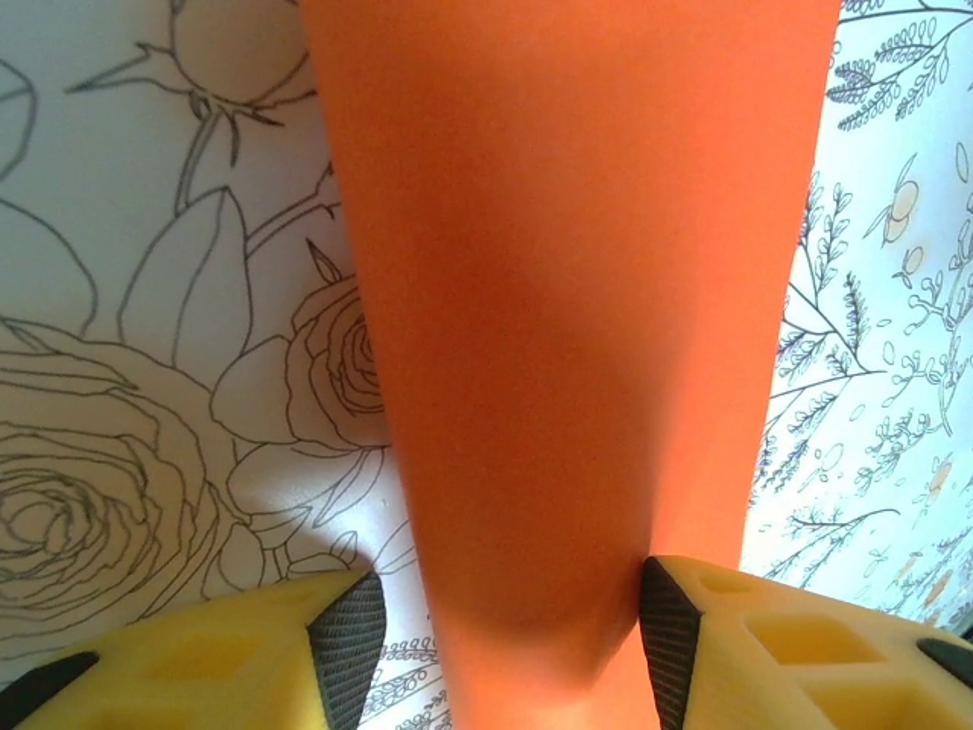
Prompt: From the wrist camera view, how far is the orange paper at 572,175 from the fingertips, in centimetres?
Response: 6.2

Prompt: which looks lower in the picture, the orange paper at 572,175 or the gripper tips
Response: the gripper tips

